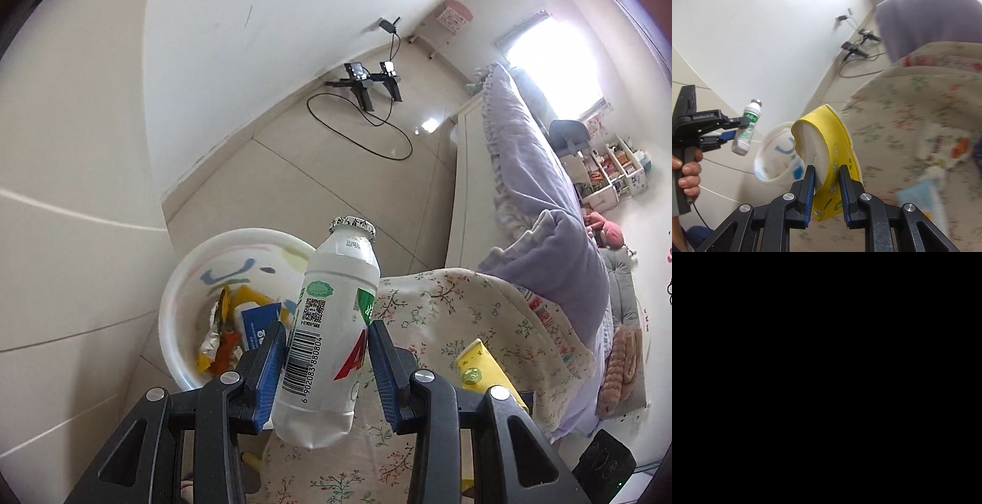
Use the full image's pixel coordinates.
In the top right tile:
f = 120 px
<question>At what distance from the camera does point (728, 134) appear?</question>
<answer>about 23.6 cm</answer>
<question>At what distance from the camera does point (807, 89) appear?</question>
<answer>about 79.2 cm</answer>
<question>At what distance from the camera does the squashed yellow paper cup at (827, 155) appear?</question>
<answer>about 11.4 cm</answer>
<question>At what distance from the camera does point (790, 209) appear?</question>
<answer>about 6.6 cm</answer>
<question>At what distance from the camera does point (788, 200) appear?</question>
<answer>about 6.8 cm</answer>
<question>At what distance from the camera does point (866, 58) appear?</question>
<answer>about 104.6 cm</answer>
